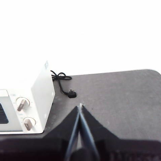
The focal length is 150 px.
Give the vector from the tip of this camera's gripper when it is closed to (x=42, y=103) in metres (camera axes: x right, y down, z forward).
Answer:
(-0.120, 0.046, 0.339)

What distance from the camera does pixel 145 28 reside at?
0.724m

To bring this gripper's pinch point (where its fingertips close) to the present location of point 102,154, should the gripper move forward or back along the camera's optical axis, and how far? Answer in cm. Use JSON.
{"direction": "back", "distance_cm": 7.4}

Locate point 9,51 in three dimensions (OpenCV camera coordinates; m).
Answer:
(-0.356, -0.147, 0.763)

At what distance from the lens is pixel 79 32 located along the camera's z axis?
72.9cm

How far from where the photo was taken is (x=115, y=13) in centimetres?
69.1

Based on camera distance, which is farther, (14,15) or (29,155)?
(14,15)

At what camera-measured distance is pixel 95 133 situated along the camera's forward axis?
0.084 meters

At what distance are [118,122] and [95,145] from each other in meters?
0.489

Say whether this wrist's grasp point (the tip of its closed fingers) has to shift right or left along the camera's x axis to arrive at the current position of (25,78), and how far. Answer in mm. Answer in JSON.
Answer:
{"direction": "left", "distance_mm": 152}

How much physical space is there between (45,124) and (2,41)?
0.489 metres

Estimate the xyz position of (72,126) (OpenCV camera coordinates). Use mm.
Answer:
(-5, 28, 91)

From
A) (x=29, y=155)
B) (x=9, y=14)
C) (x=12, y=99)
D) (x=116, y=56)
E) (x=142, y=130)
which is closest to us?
(x=29, y=155)

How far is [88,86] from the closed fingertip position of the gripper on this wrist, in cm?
60.4

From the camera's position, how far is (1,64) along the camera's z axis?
0.514m

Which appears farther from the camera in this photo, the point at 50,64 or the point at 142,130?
the point at 50,64

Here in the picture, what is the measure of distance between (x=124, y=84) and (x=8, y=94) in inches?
20.29

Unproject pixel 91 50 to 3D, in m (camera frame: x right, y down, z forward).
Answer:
(0.056, -0.153, 0.777)

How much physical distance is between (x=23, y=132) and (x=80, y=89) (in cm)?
32.1

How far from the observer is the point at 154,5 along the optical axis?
67.4cm

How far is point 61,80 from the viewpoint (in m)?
0.802

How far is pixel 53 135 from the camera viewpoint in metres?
0.081

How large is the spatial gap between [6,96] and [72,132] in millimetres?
374

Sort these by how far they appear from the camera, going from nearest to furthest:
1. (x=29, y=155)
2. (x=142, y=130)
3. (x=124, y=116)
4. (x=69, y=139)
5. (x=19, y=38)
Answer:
(x=29, y=155) → (x=69, y=139) → (x=142, y=130) → (x=124, y=116) → (x=19, y=38)

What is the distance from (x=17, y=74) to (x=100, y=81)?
43.0 cm

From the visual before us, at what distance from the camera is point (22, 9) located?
2.204 ft
